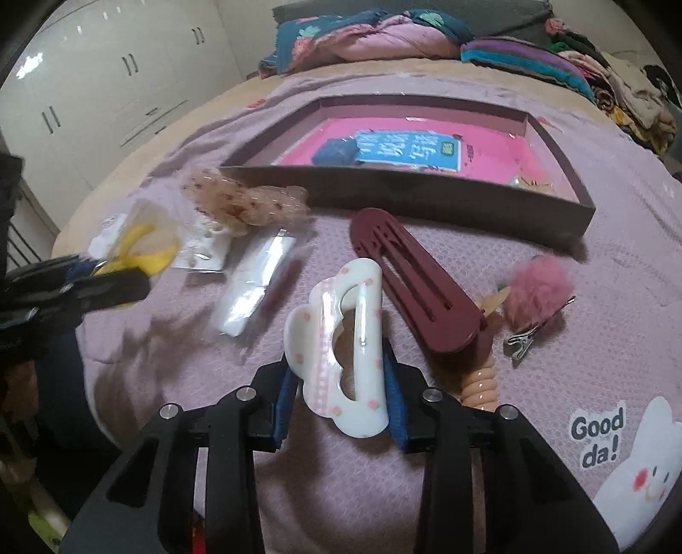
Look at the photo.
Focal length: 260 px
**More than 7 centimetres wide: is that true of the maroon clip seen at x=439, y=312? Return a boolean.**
False

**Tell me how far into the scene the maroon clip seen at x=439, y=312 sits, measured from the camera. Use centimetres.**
11

